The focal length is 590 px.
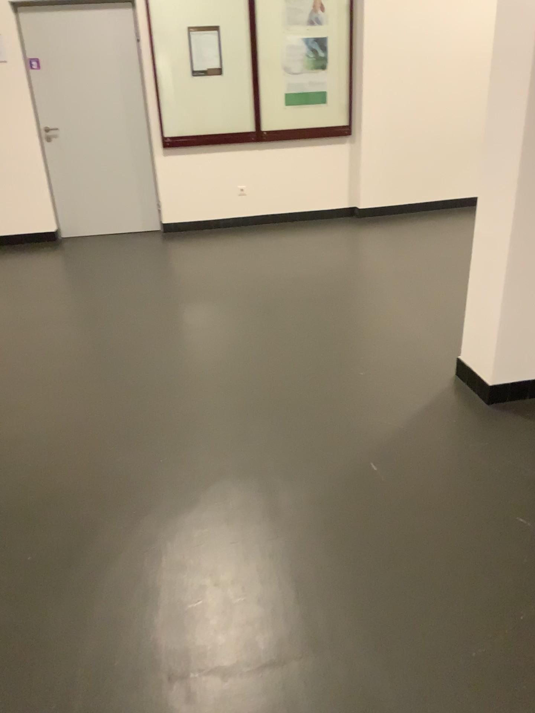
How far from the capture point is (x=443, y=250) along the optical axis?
191 inches

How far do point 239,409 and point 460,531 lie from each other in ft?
3.70

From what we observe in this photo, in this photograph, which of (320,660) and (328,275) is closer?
(320,660)

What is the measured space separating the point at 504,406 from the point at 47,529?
193 centimetres

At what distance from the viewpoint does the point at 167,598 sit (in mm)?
1728

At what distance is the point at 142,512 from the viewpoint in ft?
6.84

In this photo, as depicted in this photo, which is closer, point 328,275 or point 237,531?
point 237,531

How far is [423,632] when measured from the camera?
1.59 meters

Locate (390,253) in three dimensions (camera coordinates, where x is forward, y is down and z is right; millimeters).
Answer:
(4844, -787, 1023)

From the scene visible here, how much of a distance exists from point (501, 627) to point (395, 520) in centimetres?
47

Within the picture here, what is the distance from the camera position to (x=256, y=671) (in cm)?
150

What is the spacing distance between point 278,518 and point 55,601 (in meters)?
0.75

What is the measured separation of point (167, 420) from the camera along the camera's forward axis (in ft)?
8.64

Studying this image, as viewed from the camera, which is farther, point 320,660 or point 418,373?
point 418,373

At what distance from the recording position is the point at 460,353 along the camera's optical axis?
2.77m

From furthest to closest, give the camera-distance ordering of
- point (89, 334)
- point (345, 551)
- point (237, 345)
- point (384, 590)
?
point (89, 334) → point (237, 345) → point (345, 551) → point (384, 590)

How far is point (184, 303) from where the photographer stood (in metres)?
4.02

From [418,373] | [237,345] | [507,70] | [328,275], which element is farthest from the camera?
[328,275]

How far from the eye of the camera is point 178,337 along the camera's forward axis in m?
3.49

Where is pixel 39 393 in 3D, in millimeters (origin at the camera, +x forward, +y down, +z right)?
(2930, 220, -1136)

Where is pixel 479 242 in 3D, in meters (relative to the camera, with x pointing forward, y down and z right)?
(2.49, -0.45, 0.91)

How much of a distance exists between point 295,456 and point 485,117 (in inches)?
60.8

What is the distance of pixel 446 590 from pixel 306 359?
1.59m
